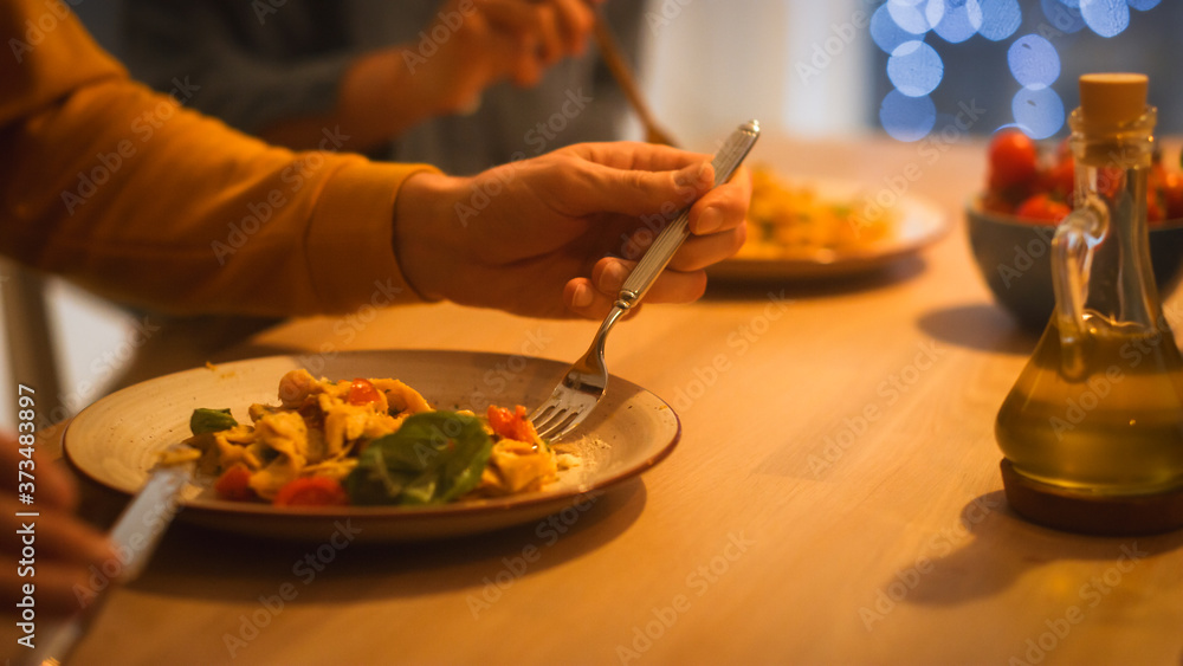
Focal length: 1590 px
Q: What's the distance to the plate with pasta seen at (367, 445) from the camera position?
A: Roughly 651 mm from the viewpoint.
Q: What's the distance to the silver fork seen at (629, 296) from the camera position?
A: Roughly 742 mm from the viewpoint.
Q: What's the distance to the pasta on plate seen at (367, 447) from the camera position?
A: Roughly 635 mm from the viewpoint.
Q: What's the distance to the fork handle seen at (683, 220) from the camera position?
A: Roughly 763 mm from the viewpoint.
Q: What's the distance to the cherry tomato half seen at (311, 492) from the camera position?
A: Roughly 618 mm from the viewpoint.
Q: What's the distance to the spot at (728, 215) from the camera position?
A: Roughly 762 mm from the viewpoint.
